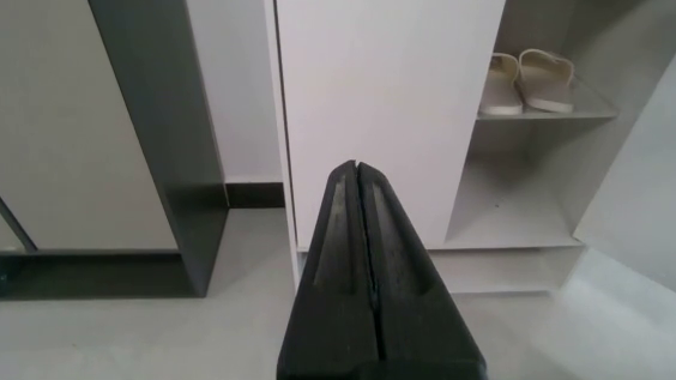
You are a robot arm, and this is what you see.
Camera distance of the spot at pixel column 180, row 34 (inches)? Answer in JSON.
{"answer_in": 25.0}
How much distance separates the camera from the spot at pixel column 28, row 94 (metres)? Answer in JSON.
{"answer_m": 0.475}
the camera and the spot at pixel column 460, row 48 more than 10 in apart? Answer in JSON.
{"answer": true}
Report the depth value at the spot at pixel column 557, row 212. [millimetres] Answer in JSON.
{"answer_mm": 732}
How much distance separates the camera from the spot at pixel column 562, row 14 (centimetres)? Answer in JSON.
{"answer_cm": 70.0}
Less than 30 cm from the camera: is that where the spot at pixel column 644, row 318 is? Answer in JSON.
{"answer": false}
